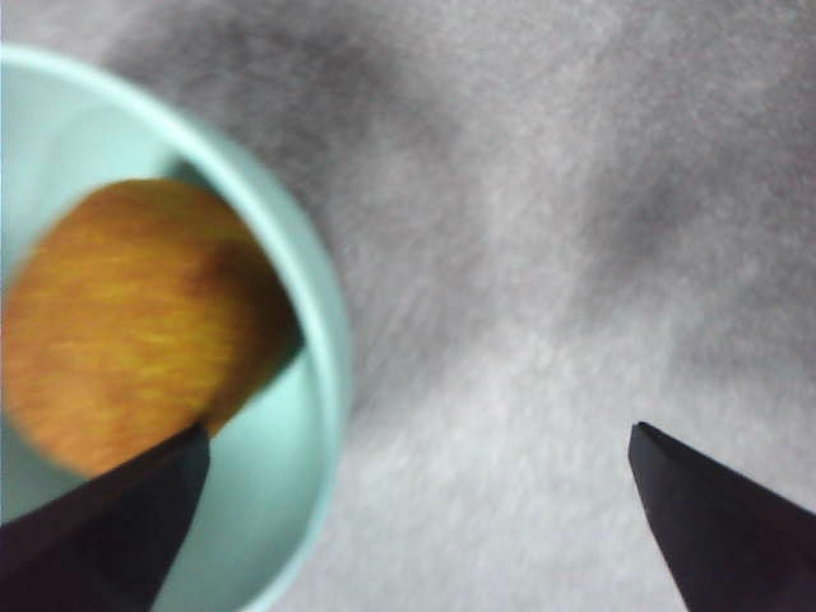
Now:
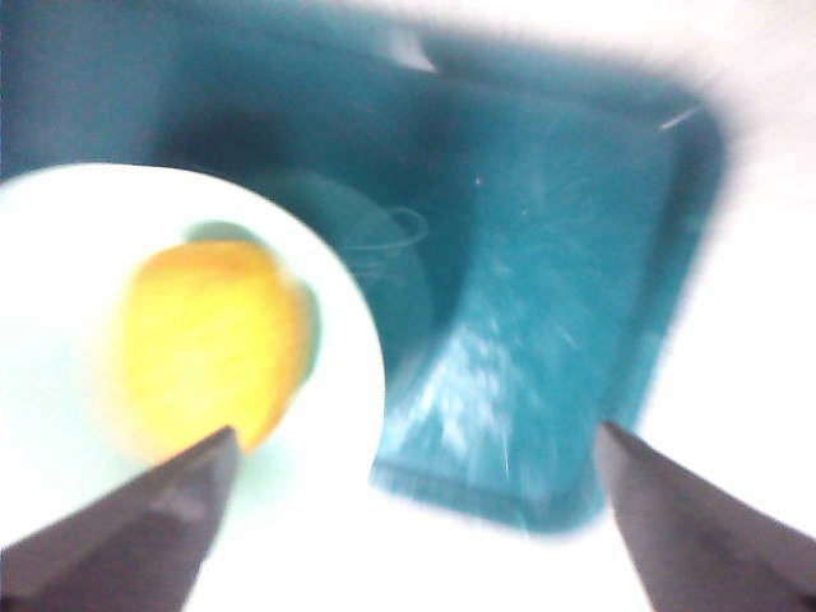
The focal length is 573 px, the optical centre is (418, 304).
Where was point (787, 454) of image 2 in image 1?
out of view
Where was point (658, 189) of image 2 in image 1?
out of view
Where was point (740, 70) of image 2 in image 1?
out of view
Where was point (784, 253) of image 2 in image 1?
out of view
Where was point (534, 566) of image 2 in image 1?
out of view
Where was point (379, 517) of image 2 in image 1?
out of view
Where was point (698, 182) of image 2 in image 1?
out of view
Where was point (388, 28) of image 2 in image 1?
out of view
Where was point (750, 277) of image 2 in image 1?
out of view
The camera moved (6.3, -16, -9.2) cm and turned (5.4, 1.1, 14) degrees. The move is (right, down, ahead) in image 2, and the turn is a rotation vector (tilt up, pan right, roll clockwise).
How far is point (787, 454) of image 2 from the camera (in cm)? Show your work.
In image 1: out of view, so can't triangulate
Depth ≈ 19.6 cm
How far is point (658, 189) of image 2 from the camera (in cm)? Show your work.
In image 1: out of view, so can't triangulate
Depth ≈ 17.4 cm
